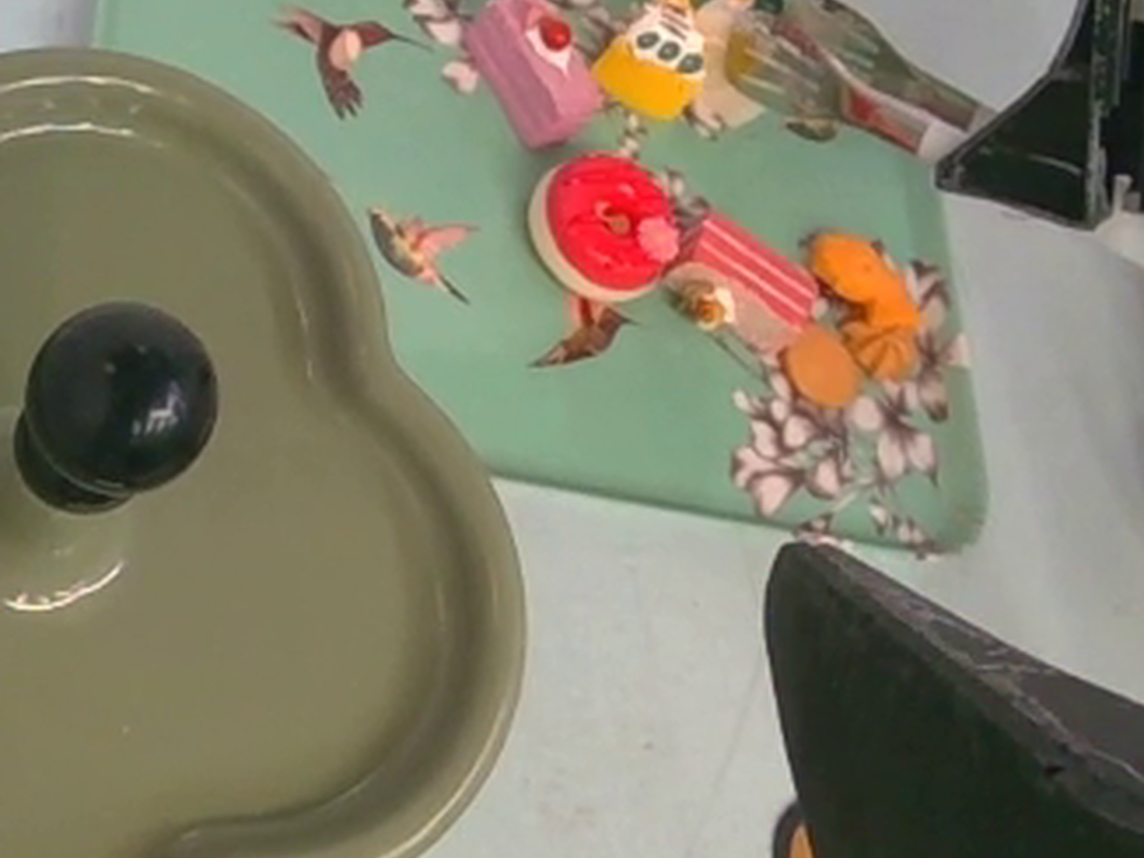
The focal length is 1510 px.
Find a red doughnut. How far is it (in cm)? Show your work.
Pixel: (603, 215)
Endpoints: (551, 173), (657, 279)
Size in pixels = sqrt((657 - 551)^2 + (279 - 173)^2) = 150 px
True size ≈ 6.7 cm
Distance = focal length * true size / size in pixels = 1510 * 6.7 / 150 = 67.4 cm
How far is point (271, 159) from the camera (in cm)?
32.6
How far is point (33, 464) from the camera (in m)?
0.24
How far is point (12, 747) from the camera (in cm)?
26.7
